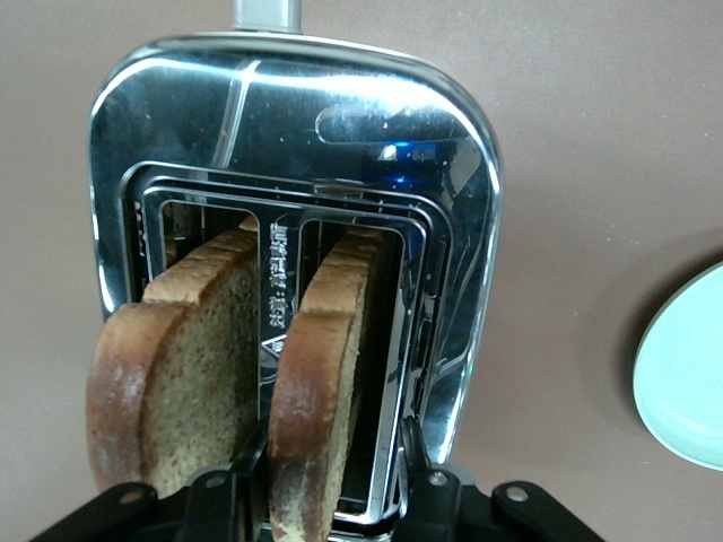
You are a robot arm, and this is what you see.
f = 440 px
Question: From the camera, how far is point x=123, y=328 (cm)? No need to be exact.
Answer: 14 centimetres

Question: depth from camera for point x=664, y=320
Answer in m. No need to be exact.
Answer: 0.33 metres

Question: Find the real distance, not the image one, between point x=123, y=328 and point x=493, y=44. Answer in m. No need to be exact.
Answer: 0.27 metres

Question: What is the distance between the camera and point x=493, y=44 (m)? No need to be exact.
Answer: 0.28 metres

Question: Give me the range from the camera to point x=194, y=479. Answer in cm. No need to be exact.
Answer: 12 centimetres

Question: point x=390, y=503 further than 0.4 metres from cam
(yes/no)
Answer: No

